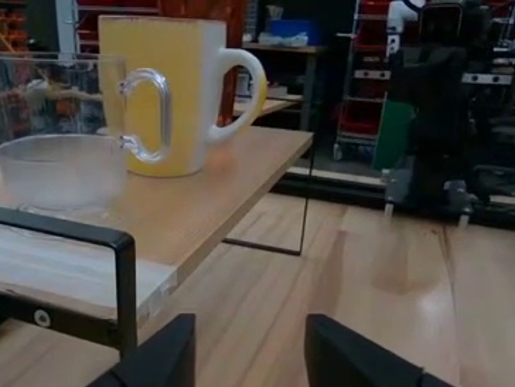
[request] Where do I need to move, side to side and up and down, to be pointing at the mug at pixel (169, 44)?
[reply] 4.2 cm to the left, then 8.4 cm up
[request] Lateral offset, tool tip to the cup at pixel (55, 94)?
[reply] 8.9 cm to the left
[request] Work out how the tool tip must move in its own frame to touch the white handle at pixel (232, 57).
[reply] 0.1 cm to the left, then 7.8 cm up, then 23.7 cm forward
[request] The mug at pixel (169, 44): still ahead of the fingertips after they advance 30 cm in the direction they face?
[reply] No
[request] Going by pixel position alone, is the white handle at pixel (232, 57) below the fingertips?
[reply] No
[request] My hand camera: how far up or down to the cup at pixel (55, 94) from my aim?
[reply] 5.5 cm up
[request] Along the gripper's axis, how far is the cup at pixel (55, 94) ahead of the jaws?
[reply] 13.8 cm
